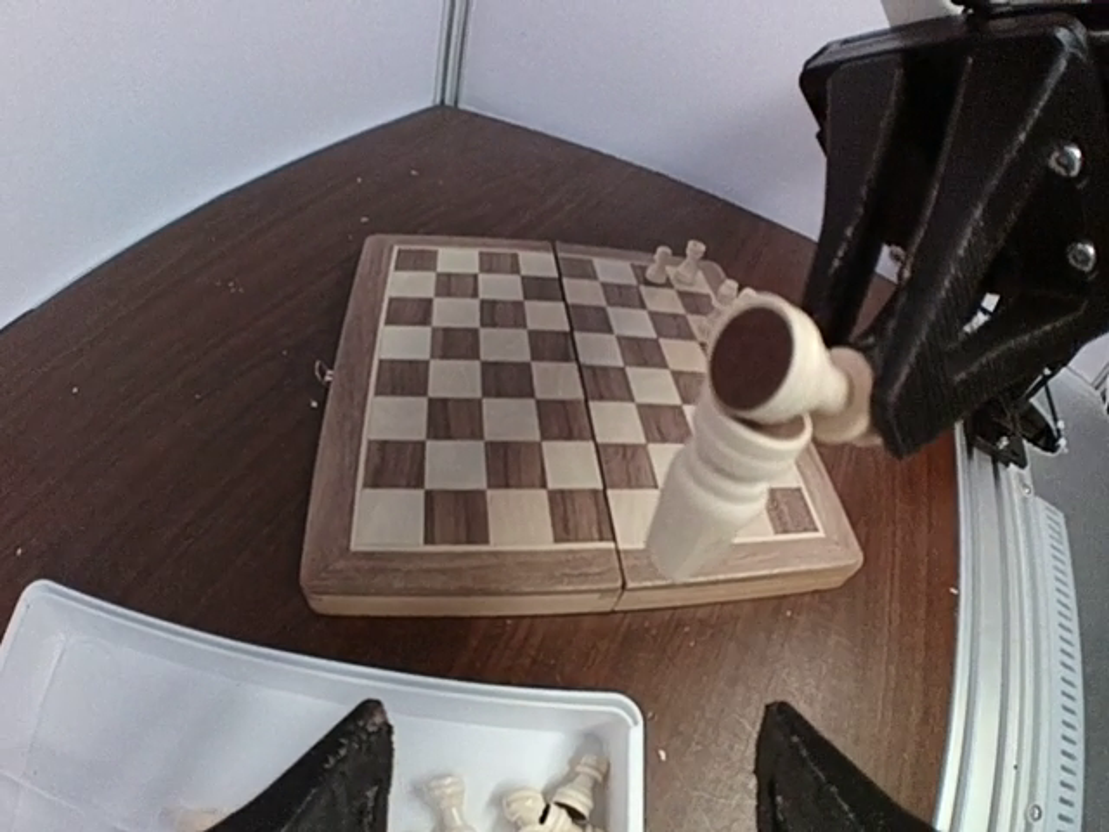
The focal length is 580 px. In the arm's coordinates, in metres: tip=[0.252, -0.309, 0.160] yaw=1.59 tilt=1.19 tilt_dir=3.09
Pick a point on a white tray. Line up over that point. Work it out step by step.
White tray: pixel (136, 718)
Where the gripper would land: (517, 814)
Error right in the picture ≈ -0.169 m
Error up in the picture ≈ 0.010 m
Picture right, in the arm's axes = (cos(yaw), sin(yaw)) = (cos(1.59), sin(1.59)) = (-0.019, 1.000)
Picture up, in the arm's axes = (-sin(yaw), cos(yaw)) = (-1.000, -0.019)
Move = error right × picture right + error up × picture up = -0.169 × (-0.019, 1.000) + 0.010 × (-1.000, -0.019) = (-0.007, -0.169) m
Goal = tip + move = (0.252, -0.309) + (-0.007, -0.169) = (0.245, -0.478) m
Length of the move = √((-0.007)² + (-0.169)²) = 0.169 m
Already lined up (within 0.02 m)? 0.169 ≥ 0.02, so no
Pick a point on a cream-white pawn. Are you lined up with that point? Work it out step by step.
Cream-white pawn: pixel (444, 789)
Where the gripper would land: (517, 814)
Error right in the picture ≈ -0.029 m
Error up in the picture ≈ 0.010 m
Picture right, in the arm's axes = (cos(yaw), sin(yaw)) = (cos(1.59), sin(1.59)) = (-0.019, 1.000)
Picture up, in the arm's axes = (-sin(yaw), cos(yaw)) = (-1.000, -0.019)
Move = error right × picture right + error up × picture up = -0.029 × (-0.019, 1.000) + 0.010 × (-1.000, -0.019) = (-0.009, -0.029) m
Goal = tip + move = (0.252, -0.309) + (-0.009, -0.029) = (0.243, -0.338) m
Length of the move = √((-0.009)² + (-0.029)²) = 0.030 m
Lined up (within 0.02 m)? 0.030 ≥ 0.02, so no
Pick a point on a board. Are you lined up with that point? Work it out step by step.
Board: pixel (517, 377)
Where the gripper would land: (517, 814)
Error right in the picture ≈ -0.016 m
Error up in the picture ≈ 0.227 m
Picture right, in the arm's axes = (cos(yaw), sin(yaw)) = (cos(1.59), sin(1.59)) = (-0.019, 1.000)
Picture up, in the arm's axes = (-sin(yaw), cos(yaw)) = (-1.000, -0.019)
Move = error right × picture right + error up × picture up = -0.016 × (-0.019, 1.000) + 0.227 × (-1.000, -0.019) = (-0.227, -0.020) m
Goal = tip + move = (0.252, -0.309) + (-0.227, -0.020) = (0.025, -0.329) m
Length of the move = √((-0.227)² + (-0.020)²) = 0.228 m
Lined up (within 0.02 m)? 0.228 ≥ 0.02, so no
